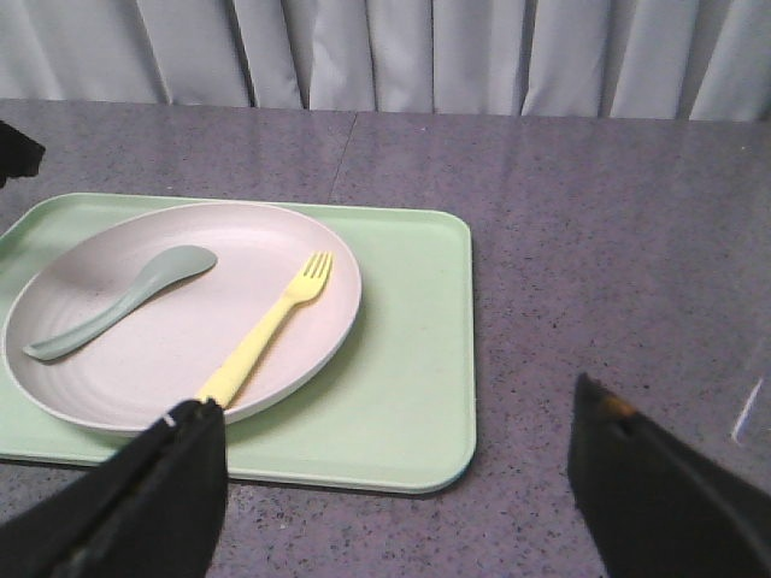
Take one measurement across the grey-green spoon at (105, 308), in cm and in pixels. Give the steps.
Actual span ≈ 14.0 cm
Opposite edges: (29, 355), (204, 249)
Apparent span = sqrt((204 - 29)^2 + (355 - 249)^2) = 205 px
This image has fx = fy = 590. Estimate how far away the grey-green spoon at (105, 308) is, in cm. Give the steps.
Distance = focal length * actual span / apparent span = 590 * 14.0 / 205 = 40.3 cm
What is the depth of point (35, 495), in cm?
31.5
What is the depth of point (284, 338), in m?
0.401
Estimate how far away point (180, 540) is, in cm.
9.5
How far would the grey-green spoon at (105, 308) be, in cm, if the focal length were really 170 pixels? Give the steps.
Distance = focal length * actual span / apparent span = 170 * 14.0 / 205 = 11.6 cm
